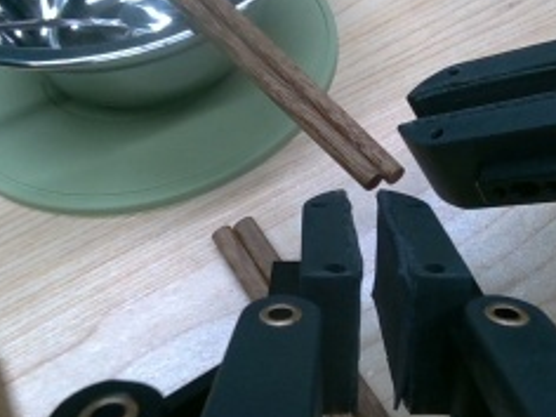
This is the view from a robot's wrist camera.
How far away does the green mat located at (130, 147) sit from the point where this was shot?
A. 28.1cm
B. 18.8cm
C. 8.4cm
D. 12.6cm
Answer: B. 18.8cm
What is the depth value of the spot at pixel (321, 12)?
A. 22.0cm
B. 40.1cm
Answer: A. 22.0cm
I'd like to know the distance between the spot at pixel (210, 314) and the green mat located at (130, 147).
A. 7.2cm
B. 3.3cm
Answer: A. 7.2cm
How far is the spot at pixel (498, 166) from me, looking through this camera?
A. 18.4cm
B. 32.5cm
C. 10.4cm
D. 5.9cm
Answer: C. 10.4cm
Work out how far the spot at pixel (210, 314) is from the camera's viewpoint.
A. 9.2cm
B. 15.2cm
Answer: B. 15.2cm
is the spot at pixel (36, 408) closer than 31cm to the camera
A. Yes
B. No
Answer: A. Yes
